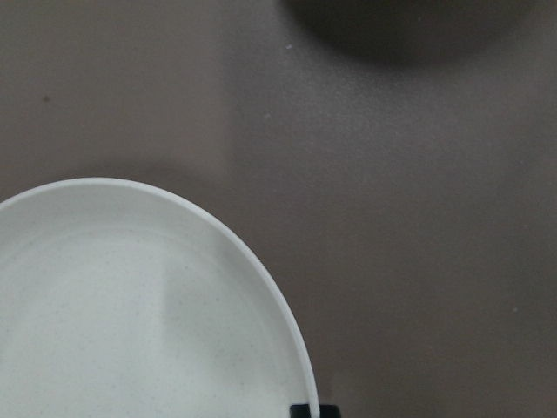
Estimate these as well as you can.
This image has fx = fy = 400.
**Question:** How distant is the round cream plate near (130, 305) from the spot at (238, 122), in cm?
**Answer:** 10.2cm

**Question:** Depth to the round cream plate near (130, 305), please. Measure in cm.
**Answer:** 19.0cm

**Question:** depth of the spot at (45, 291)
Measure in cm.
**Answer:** 19.4cm

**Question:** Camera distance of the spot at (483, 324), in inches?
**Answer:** 6.8in

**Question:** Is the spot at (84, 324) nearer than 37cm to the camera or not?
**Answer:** yes

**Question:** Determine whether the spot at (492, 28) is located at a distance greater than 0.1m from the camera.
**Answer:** yes

